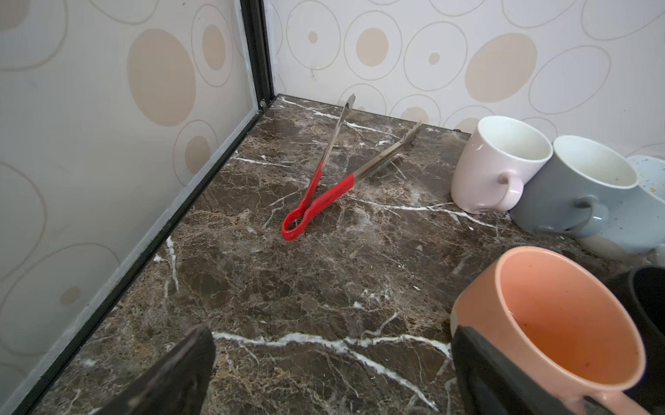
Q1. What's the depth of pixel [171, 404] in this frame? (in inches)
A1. 2.8

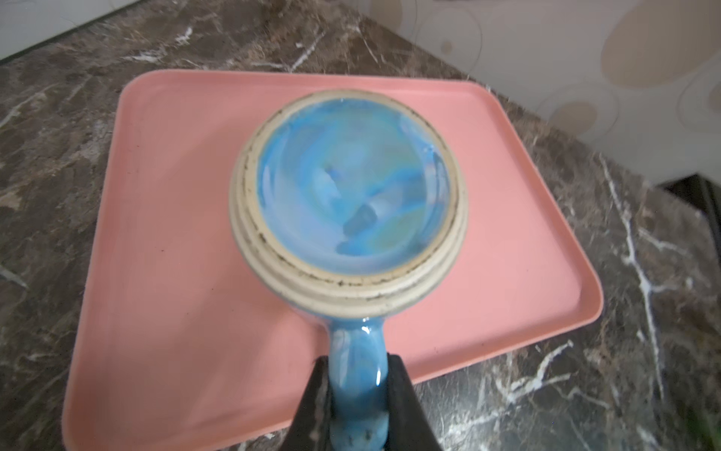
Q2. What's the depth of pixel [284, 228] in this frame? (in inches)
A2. 3.1

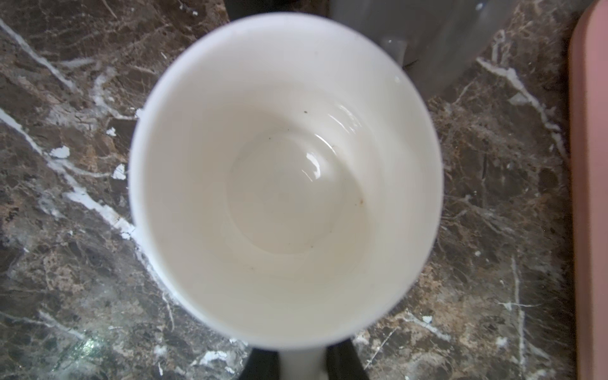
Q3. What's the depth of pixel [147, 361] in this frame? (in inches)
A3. 2.4

